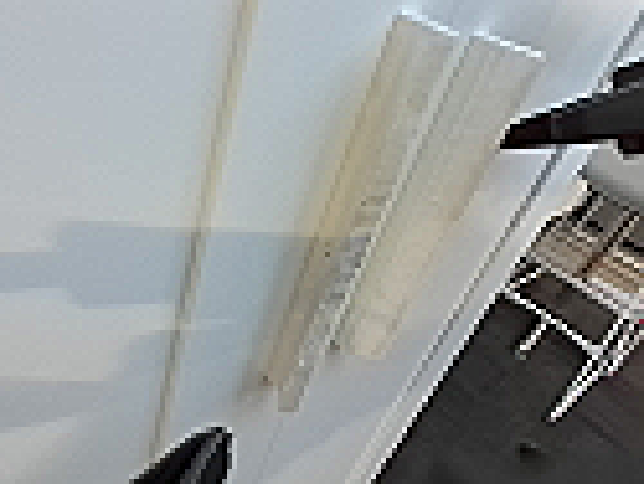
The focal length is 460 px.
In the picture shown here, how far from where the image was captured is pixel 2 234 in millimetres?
120

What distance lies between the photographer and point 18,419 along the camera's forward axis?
16.1 cm

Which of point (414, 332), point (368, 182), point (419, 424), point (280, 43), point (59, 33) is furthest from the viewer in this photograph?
point (419, 424)

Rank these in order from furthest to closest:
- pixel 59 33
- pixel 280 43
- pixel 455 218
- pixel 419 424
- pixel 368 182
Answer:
pixel 419 424, pixel 455 218, pixel 368 182, pixel 280 43, pixel 59 33

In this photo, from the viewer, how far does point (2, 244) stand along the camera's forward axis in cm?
12.2

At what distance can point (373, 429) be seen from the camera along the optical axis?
0.61m

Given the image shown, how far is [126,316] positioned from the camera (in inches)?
6.70

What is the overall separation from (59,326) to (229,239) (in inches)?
2.75

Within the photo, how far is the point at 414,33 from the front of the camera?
0.17m

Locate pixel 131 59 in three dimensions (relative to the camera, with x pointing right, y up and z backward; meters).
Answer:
(-0.050, 0.048, -0.119)

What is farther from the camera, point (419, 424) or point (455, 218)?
point (419, 424)

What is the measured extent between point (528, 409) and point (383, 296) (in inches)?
64.88

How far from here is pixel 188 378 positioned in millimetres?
222

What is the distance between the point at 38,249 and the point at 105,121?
0.04 meters

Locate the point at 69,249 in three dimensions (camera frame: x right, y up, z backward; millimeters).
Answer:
(-78, -2, -137)

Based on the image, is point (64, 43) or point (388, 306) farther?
point (388, 306)

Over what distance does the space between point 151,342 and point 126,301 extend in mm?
31

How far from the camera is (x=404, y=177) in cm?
25.4

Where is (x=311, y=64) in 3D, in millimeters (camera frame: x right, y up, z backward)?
(-4, 62, -163)

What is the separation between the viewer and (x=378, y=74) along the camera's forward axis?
0.603 feet

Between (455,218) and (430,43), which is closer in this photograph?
(430,43)

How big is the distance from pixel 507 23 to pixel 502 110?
0.166 feet

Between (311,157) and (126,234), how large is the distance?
0.08 m
